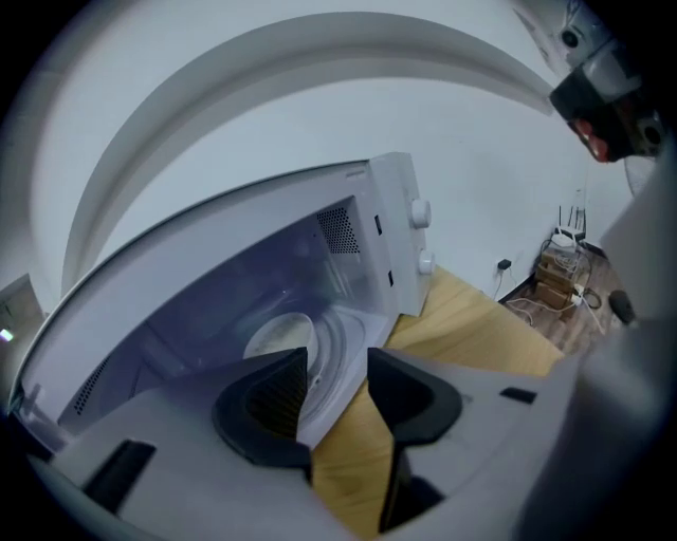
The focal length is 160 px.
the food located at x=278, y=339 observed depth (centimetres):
19.6
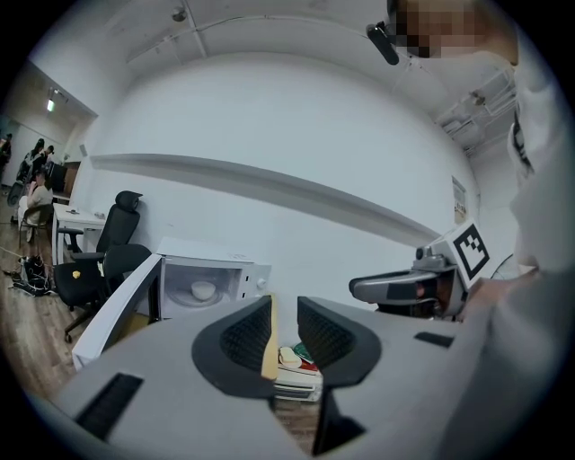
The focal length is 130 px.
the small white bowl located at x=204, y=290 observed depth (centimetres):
48.7
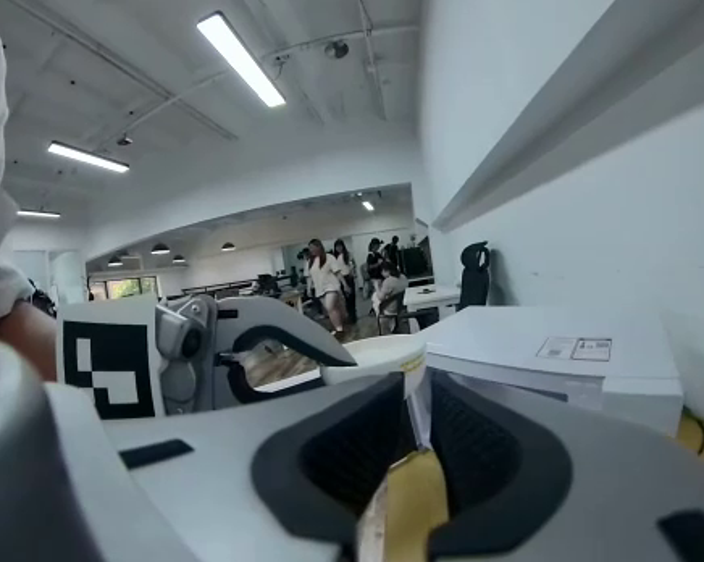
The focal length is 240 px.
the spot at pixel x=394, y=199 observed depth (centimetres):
461.8
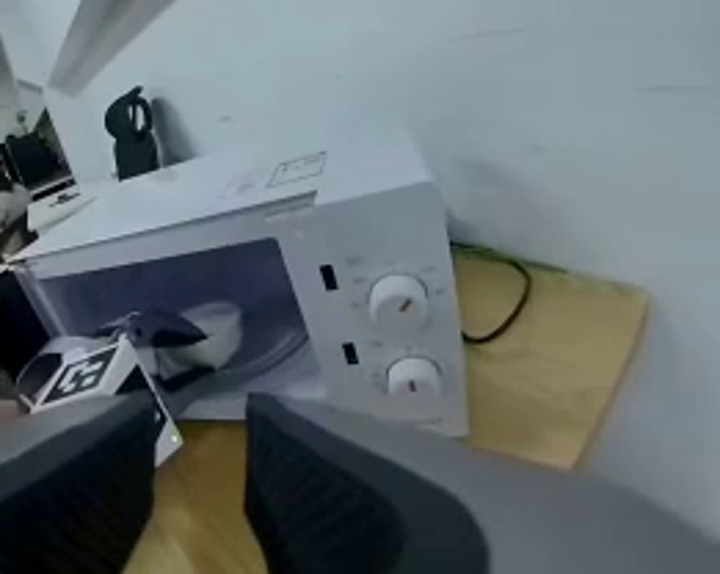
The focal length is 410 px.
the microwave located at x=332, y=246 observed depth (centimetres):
28.7
